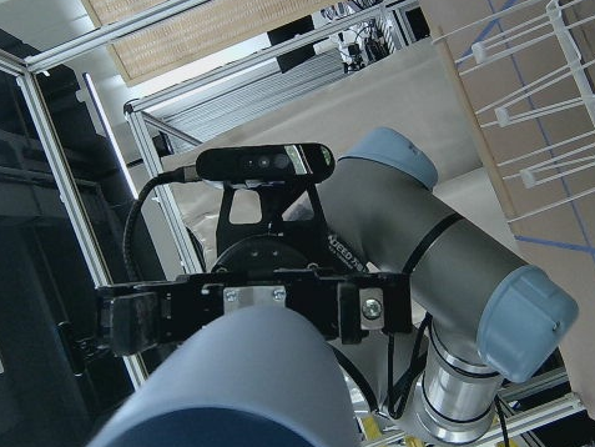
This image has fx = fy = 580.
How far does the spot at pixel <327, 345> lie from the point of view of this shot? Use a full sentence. From where the picture was taken, the spot at pixel <327, 345> is about 0.192 metres away.
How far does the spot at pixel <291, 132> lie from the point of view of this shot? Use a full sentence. From where the picture was taken, the spot at pixel <291, 132> is about 1.944 metres away.
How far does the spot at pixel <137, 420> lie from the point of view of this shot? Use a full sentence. From where the picture was taken, the spot at pixel <137, 420> is about 0.128 metres away.
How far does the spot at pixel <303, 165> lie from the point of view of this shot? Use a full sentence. From where the picture was taken, the spot at pixel <303, 165> is about 0.361 metres away.
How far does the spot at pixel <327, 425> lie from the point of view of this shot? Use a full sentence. From where the picture was taken, the spot at pixel <327, 425> is about 0.137 metres away.
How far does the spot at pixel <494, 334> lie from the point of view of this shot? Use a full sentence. From where the picture was taken, the spot at pixel <494, 334> is about 0.415 metres away.
